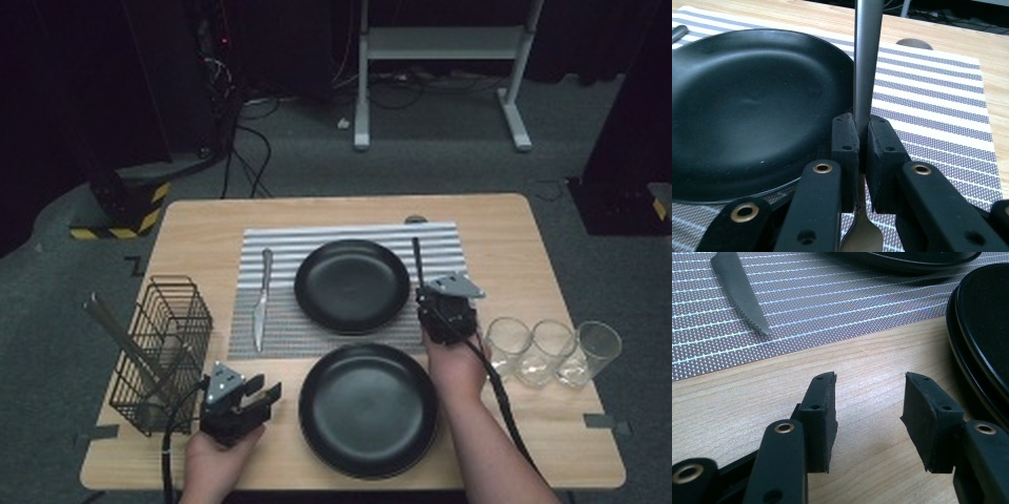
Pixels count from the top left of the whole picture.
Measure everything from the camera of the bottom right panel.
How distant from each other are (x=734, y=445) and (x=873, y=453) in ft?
0.212

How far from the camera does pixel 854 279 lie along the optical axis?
0.657 feet

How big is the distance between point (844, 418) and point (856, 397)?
15 mm

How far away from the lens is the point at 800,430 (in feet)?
0.218

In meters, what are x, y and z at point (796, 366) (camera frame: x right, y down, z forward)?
(-0.026, -0.007, 0.136)

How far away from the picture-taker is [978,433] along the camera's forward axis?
62mm

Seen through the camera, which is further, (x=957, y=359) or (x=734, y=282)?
(x=734, y=282)

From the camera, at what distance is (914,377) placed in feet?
0.297

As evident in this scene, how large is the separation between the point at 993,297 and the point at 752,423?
0.192 meters

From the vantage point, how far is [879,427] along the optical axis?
12.0 cm

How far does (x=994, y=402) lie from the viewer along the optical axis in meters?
0.107

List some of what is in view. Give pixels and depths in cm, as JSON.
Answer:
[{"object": "knife", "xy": [737, 292], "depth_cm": 15.7}, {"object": "striped placemat", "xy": [835, 310], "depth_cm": 17.1}]

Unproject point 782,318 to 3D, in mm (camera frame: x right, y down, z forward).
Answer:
(-39, -40, 157)

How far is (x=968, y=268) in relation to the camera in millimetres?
253

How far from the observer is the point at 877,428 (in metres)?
0.120

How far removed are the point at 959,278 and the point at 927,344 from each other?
12.3 centimetres

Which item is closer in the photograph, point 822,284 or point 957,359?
point 957,359

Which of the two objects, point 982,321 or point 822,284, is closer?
point 982,321
